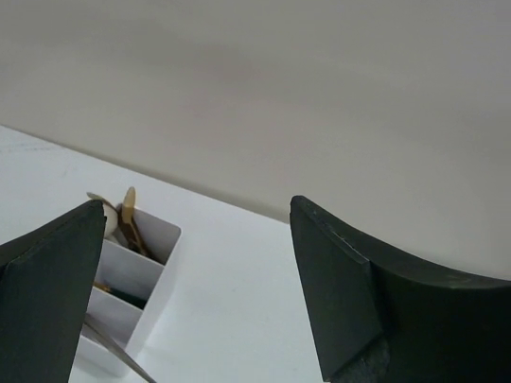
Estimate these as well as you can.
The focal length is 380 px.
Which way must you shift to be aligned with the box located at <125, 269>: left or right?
left
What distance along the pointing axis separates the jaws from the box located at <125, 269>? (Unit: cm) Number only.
11.8
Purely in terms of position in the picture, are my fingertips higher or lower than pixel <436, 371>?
higher
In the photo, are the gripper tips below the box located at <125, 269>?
no
